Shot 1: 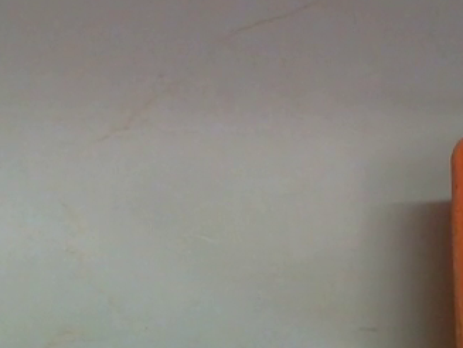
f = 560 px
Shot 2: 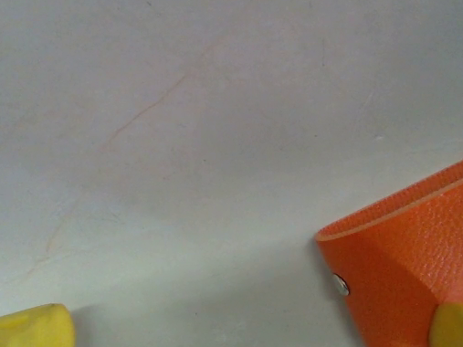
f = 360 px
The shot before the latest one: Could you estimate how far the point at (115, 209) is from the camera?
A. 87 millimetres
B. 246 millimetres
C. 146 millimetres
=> C.
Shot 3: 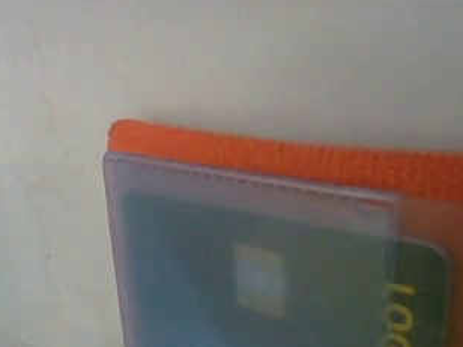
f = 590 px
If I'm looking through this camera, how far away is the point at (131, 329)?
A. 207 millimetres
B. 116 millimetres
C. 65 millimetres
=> B.
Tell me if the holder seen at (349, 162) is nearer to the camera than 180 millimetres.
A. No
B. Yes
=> B.
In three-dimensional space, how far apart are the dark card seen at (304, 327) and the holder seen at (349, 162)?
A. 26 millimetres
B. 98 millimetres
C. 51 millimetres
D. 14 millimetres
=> A.
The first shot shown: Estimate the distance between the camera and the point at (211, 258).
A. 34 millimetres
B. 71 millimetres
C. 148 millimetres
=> C.
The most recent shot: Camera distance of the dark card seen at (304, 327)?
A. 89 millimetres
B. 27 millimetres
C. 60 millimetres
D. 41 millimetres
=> A.
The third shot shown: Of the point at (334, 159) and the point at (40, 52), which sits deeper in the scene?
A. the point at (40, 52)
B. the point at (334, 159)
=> A.
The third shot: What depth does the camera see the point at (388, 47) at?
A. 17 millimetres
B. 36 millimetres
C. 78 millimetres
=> C.
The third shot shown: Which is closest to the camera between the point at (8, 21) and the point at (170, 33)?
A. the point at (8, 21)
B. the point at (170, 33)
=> B.
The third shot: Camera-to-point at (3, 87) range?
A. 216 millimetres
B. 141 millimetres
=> B.
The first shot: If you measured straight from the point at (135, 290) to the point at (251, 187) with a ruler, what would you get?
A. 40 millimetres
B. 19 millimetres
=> A.
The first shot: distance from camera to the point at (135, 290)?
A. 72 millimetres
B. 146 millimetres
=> B.
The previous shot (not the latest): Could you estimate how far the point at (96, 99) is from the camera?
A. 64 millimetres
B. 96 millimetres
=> B.
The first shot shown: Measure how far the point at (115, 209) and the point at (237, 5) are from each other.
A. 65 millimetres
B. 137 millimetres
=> A.
